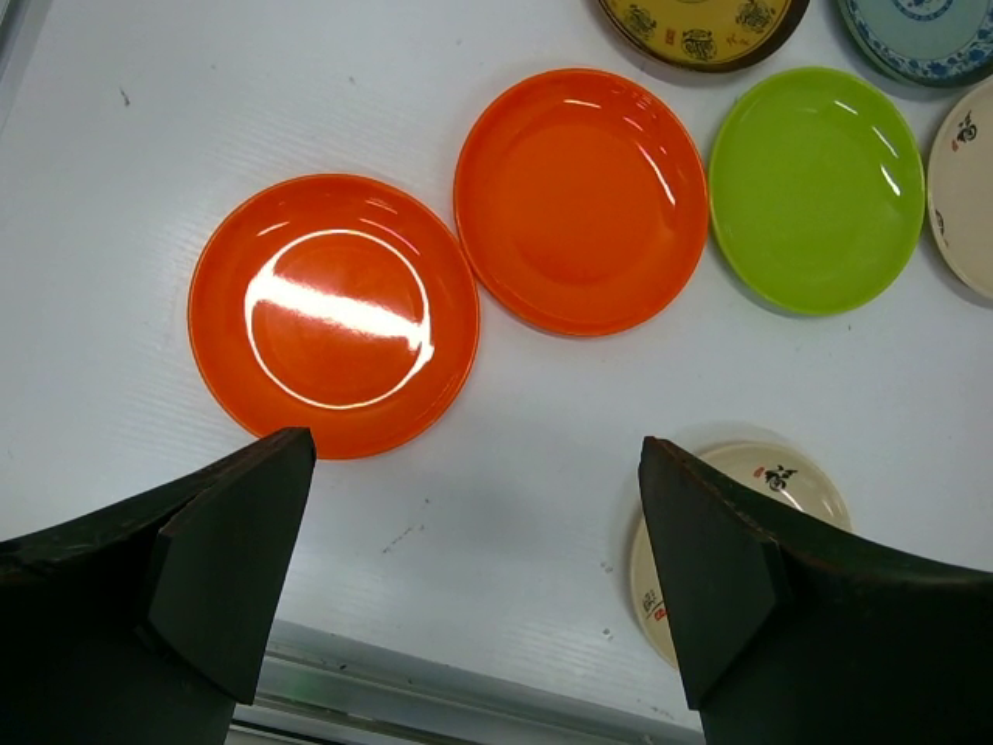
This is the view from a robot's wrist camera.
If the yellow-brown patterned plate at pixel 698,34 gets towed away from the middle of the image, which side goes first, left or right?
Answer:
right
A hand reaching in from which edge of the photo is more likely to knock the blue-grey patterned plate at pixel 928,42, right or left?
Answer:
right
